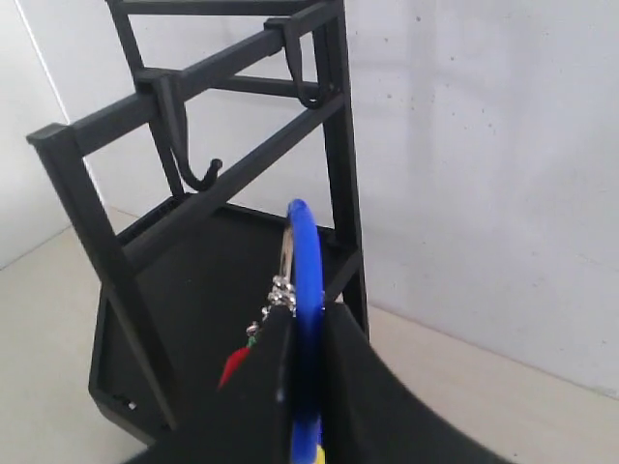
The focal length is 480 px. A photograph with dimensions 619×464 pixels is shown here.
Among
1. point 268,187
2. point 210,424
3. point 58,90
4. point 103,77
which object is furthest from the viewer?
point 58,90

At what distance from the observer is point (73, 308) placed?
676mm

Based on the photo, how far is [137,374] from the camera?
1.119ft

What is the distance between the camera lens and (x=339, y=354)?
8.9 centimetres

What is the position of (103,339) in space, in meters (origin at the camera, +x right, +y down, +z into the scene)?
(-0.158, 0.099, 0.372)

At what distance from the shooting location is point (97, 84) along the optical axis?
0.714 meters

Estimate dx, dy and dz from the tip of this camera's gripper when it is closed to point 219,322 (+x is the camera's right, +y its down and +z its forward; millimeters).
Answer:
(-71, 56, 262)

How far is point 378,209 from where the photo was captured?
1.667ft

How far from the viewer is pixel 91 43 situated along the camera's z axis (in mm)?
669

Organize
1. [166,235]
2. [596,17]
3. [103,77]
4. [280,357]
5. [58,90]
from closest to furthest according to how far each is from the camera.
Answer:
1. [280,357]
2. [166,235]
3. [596,17]
4. [103,77]
5. [58,90]

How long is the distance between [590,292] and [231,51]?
36.7 centimetres

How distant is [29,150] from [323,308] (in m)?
0.823

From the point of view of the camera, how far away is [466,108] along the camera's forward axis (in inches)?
15.62

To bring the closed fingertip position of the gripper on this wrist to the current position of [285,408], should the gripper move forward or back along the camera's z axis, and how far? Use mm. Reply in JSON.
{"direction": "back", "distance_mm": 45}

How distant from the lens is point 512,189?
0.410 metres

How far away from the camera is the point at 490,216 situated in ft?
1.426

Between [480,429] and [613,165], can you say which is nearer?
[613,165]

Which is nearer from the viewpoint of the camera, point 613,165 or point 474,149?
point 613,165

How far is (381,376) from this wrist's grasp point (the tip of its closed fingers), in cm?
4.0

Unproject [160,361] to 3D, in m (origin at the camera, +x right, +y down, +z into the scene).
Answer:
(-0.073, 0.074, 0.238)

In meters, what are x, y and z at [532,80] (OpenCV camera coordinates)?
(0.167, -0.098, 0.357)

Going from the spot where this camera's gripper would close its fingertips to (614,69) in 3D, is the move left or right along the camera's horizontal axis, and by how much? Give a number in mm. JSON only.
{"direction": "right", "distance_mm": 207}

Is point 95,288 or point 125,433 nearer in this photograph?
point 125,433

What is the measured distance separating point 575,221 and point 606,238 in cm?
2.5

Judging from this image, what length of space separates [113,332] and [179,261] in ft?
0.321

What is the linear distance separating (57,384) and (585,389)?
577 mm

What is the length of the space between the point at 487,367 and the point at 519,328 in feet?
0.193
